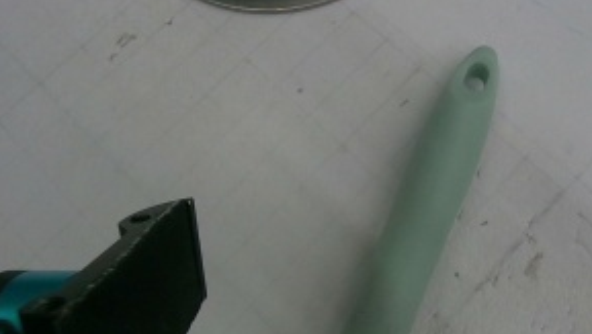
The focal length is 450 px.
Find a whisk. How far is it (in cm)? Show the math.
Location: (445, 160)
Opposite edges: (380, 239), (435, 261)
Apparent size = sqrt((435 - 380)**2 + (261 - 239)**2) = 59 px
Physical size ~ 2.0 cm
Distance from the camera = focal length * physical size / apparent size = 450 * 2.0 / 59 = 15.3 cm
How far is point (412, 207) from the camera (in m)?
0.155
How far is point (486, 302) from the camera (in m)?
0.169
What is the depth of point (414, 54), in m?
0.189
